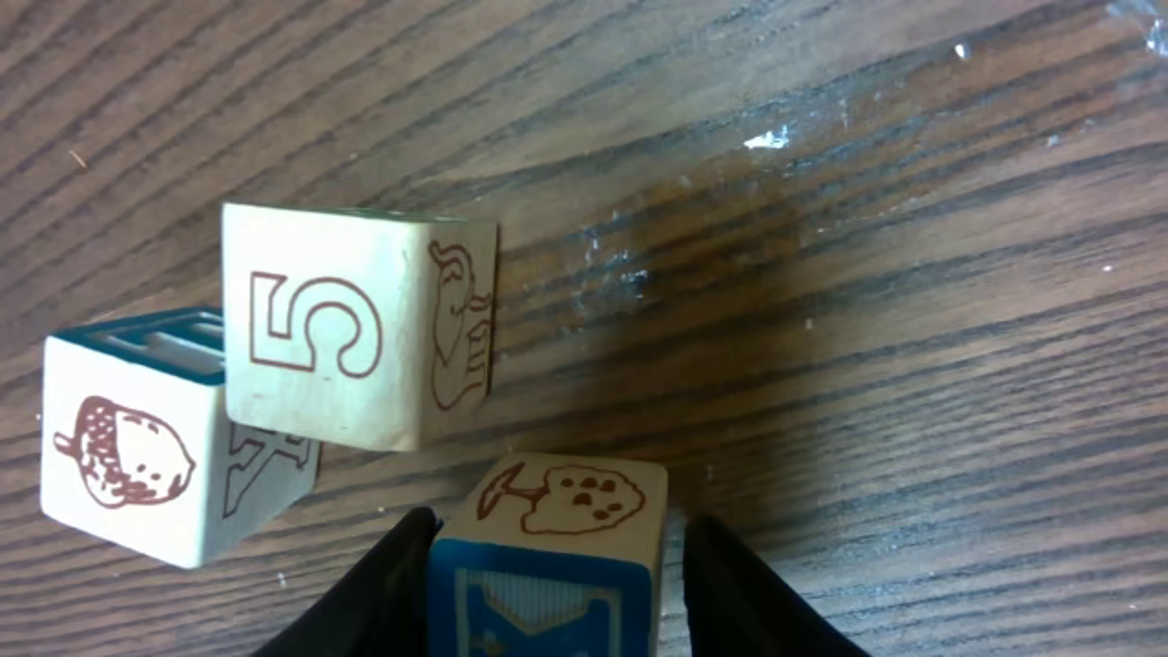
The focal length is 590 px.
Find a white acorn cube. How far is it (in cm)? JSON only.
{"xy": [168, 480], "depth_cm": 8.7}
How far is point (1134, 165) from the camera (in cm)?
8.2
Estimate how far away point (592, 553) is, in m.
0.073
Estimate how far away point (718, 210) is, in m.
0.094
